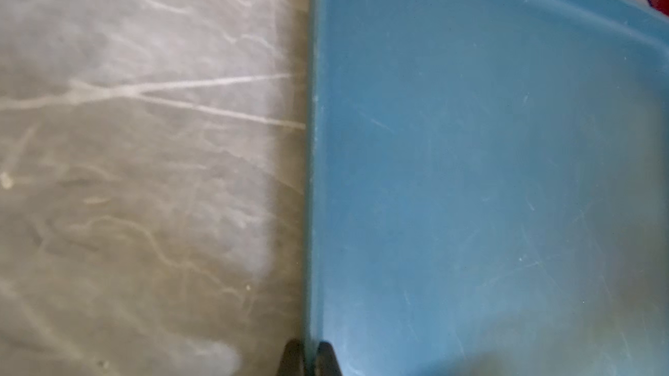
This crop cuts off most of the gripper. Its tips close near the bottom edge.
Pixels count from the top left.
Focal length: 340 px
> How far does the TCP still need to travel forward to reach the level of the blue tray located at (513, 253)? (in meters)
0.043 m along the approach axis.
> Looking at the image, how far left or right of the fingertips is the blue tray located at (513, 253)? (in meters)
That's 0.082 m to the right.
